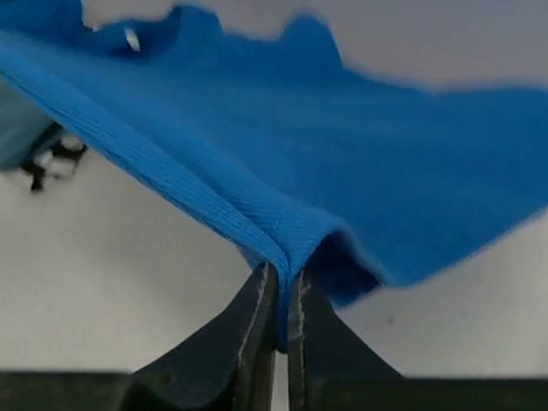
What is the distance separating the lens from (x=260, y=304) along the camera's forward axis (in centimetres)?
11.0

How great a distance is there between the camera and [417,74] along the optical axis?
0.60 m

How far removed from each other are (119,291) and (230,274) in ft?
0.42

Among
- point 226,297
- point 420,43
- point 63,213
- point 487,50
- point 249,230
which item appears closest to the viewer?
point 249,230

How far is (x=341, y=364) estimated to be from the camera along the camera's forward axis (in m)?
0.08

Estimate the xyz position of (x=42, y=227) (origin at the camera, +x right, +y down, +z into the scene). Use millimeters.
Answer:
(-286, 28, 707)

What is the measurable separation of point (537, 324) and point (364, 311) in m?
0.17

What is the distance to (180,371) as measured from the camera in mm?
77

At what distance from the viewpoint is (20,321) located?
2.124 feet

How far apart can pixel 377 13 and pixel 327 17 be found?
0.208 ft

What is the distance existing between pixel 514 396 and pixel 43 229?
0.74 meters

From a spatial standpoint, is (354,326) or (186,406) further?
(354,326)

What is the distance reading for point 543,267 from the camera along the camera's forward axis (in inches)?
22.06

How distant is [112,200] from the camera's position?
708mm

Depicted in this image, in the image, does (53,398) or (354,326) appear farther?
(354,326)

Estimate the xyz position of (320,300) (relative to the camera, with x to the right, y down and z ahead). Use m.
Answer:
(0.009, 0.019, 0.111)

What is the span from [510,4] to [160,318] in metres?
0.46

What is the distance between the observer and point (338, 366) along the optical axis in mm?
79

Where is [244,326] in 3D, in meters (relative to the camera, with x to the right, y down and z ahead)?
(-0.005, 0.021, 0.098)

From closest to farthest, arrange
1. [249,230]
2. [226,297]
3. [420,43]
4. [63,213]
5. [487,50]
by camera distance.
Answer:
[249,230]
[487,50]
[420,43]
[226,297]
[63,213]

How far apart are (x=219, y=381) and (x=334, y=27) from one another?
581 millimetres

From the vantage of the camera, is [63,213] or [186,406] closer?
[186,406]

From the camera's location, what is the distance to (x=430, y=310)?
562mm
